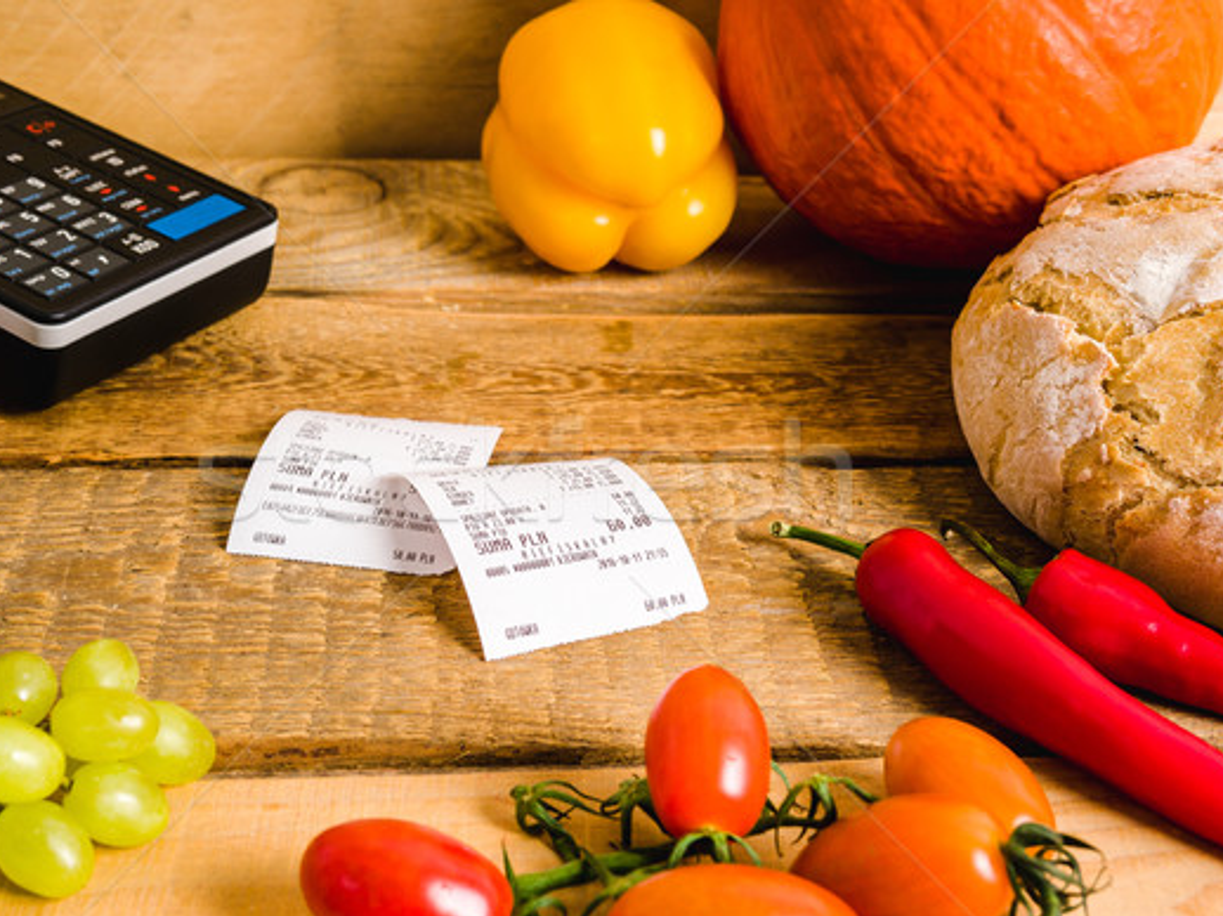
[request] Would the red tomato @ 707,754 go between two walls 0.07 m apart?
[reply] yes
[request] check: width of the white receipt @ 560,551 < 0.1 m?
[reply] yes
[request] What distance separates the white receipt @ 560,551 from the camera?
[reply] roughly 0.558 m
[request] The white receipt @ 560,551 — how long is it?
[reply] roughly 0.082 m
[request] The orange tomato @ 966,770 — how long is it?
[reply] roughly 0.041 m
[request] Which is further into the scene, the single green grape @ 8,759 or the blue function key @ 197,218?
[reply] the blue function key
